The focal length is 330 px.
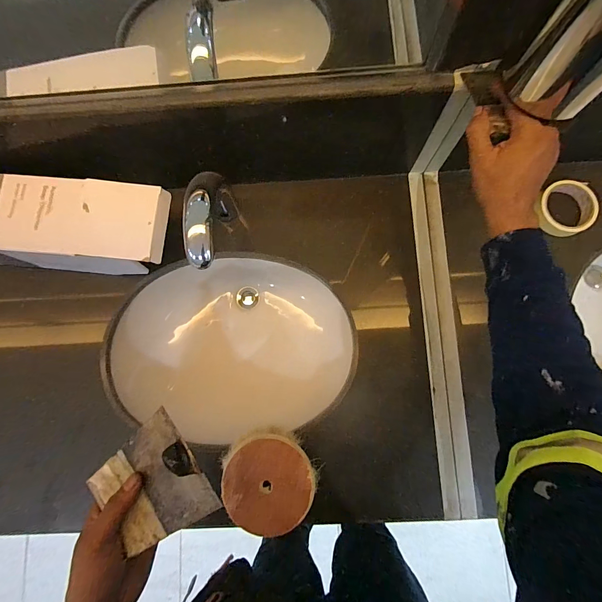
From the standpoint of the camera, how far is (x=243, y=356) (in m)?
0.768

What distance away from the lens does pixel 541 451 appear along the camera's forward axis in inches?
11.73

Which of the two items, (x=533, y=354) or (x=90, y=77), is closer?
(x=533, y=354)

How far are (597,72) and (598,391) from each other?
294 mm

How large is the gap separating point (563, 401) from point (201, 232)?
1.451 ft

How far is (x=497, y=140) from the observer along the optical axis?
38.4 centimetres

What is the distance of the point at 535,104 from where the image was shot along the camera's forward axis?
0.353 m

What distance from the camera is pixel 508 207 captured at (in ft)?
1.242

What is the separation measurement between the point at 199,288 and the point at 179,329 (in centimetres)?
10.2

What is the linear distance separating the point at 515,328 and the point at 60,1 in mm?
1289

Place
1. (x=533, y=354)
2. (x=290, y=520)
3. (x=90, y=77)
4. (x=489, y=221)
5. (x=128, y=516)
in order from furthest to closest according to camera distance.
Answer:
(x=90, y=77) > (x=290, y=520) > (x=489, y=221) > (x=533, y=354) > (x=128, y=516)

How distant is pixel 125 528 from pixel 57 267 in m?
0.475

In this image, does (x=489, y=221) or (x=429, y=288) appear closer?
(x=489, y=221)

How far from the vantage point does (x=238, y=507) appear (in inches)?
18.83

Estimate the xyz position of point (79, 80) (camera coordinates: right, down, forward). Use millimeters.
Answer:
(-366, -364, 545)

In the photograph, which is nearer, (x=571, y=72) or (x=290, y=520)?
(x=571, y=72)

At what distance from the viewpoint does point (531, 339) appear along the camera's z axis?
35.2 cm

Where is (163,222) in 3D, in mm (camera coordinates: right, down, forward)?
(-214, -122, 514)

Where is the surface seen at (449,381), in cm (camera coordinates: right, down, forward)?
(24.8, 13.4, 55.3)

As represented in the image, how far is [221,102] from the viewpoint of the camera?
1.781 ft

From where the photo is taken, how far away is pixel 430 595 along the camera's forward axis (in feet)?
3.807

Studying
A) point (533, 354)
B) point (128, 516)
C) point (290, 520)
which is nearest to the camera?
point (128, 516)

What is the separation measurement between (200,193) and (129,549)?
40.8 centimetres
